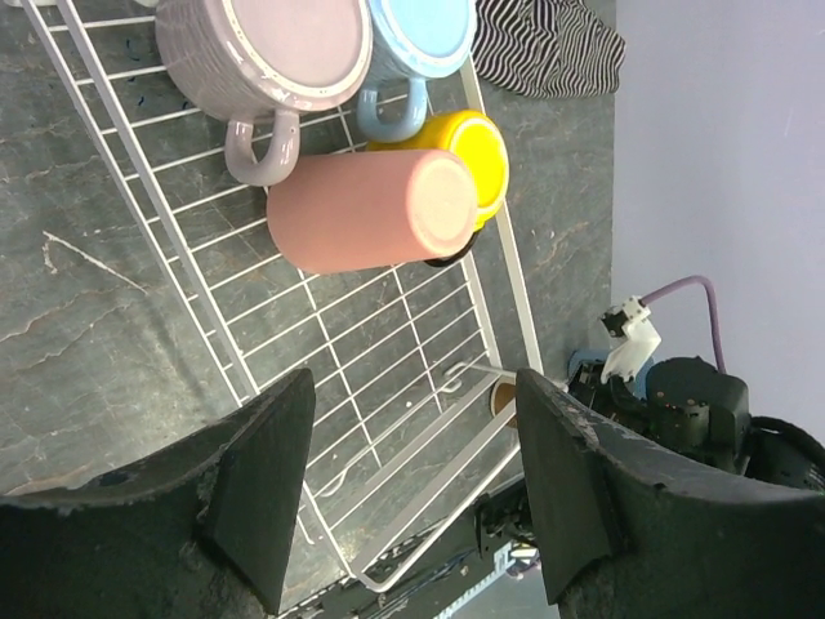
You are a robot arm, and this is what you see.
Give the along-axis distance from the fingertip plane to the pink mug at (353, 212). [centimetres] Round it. About 15 centimetres
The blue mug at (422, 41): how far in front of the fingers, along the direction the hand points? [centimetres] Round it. About 26 centimetres
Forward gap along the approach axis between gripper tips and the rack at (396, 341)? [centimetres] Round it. About 22 centimetres
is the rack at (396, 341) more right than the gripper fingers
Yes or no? No
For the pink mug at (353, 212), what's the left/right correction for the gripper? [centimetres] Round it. Left by 4 centimetres
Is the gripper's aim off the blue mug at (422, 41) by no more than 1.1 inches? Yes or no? Yes
